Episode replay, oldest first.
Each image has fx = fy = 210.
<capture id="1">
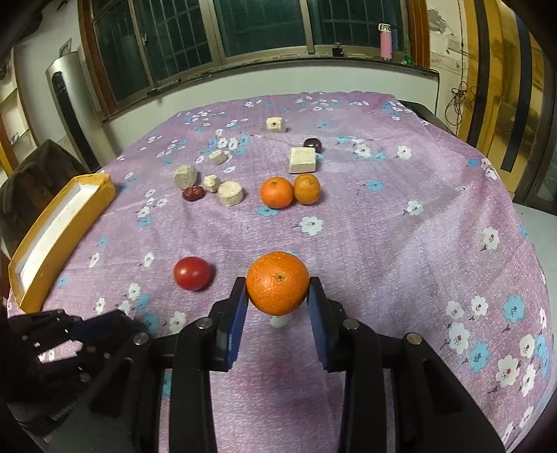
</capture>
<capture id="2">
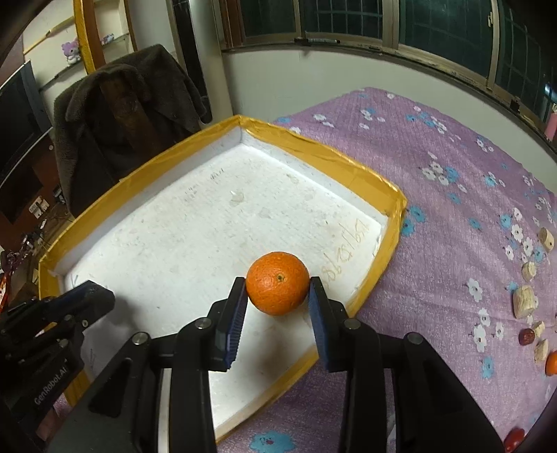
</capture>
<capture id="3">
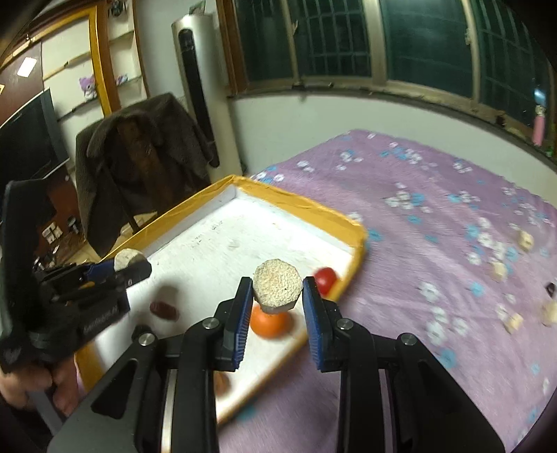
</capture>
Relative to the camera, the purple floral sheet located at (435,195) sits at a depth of 30.3cm.
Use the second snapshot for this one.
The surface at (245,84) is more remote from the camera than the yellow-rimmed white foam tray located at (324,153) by 133.0cm.
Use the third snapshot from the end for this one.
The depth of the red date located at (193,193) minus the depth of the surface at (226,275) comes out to 7.6cm.
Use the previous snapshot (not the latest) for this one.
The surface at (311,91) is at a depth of 123.6cm.
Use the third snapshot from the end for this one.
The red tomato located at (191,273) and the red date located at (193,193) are 13.0cm apart.
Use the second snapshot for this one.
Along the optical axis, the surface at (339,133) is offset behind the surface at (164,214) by 9.1cm.
